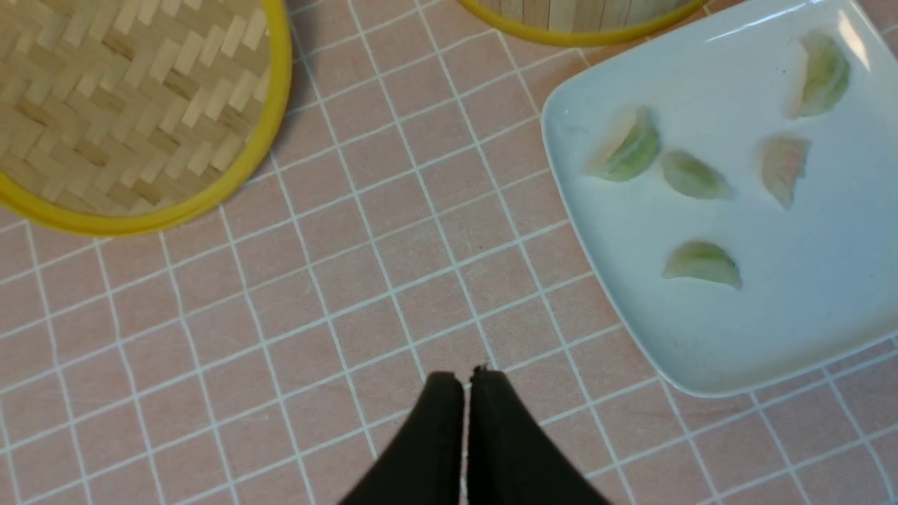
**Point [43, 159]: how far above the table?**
18 mm.

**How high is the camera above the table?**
426 mm.

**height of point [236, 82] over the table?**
20 mm.

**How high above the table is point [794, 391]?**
0 mm.

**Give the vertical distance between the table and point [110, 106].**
15 mm.

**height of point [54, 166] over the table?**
16 mm.

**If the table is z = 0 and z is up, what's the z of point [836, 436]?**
0 mm.

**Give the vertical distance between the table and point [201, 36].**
26 mm.

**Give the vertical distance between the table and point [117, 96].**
16 mm.

